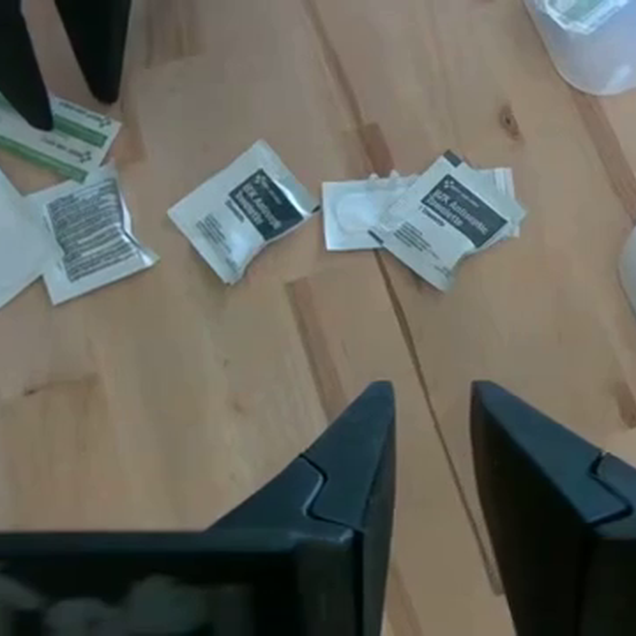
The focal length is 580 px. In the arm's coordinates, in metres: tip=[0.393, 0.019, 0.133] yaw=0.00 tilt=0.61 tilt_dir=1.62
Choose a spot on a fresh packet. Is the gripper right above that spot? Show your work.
Fresh packet: pixel (239, 209)
Spot straight below the gripper: (426, 440)
Offset right in the image ≈ -0.086 m
Offset up in the image ≈ 0.104 m
Image right, in the arm's axes = (cos(yaw), sin(yaw)) = (cos(0.00), sin(0.00)) = (1.000, 0.000)
Image up, in the arm's axes = (-sin(yaw), cos(yaw)) = (0.000, 1.000)
Move = offset right × image right + offset up × image up = -0.086 × (1.000, 0.000) + 0.104 × (0.000, 1.000) = (-0.086, 0.104) m
New position = tip + move = (0.393, 0.019) + (-0.086, 0.104) = (0.307, 0.123) m
Distance to move = √((-0.086)² + 0.104²) = 0.135 m
Lined up (within 0.02 m)? 0.135 ≥ 0.02, so no
